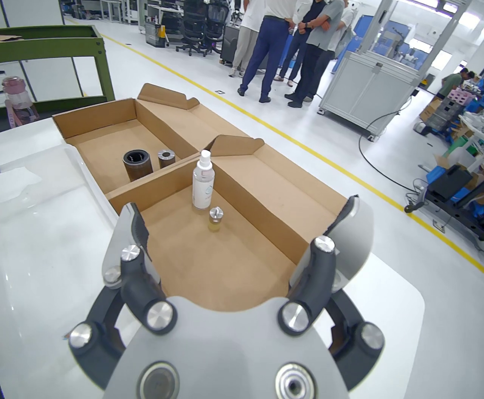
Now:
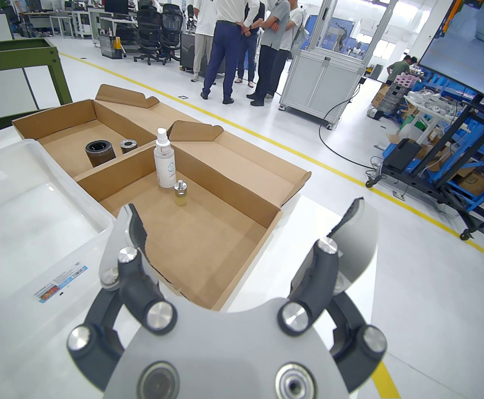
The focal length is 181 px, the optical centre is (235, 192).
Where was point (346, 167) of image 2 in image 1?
[384, 186]
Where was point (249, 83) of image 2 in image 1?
[289, 82]
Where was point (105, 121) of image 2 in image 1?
[145, 123]
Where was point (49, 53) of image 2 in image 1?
[95, 44]
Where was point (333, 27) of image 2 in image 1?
[390, 31]
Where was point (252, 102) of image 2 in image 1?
[289, 103]
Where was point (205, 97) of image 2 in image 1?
[242, 94]
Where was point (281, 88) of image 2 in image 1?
[322, 90]
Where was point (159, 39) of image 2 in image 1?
[203, 30]
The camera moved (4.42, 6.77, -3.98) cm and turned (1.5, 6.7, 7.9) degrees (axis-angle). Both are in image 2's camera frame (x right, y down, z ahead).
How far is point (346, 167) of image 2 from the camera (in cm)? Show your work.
Same point in image 1: (384, 186)
Lens distortion: too large to triangulate
Depth ≈ 190.4 cm
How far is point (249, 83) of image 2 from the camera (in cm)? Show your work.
Same point in image 1: (289, 82)
Lens distortion: small
Corrected for the turn = (289, 82) rotated by (-1.5, -6.7, -7.9) degrees = (252, 86)
Shift in x = 252 - 249 = 3 px, too small to triangulate
Depth ≈ 371.0 cm
